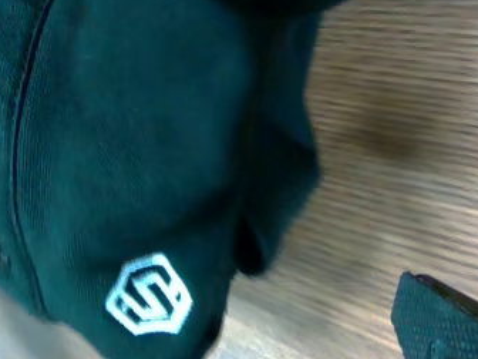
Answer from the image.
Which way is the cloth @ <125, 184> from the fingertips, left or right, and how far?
Left: 13 mm.
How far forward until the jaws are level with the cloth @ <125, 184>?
17 mm.
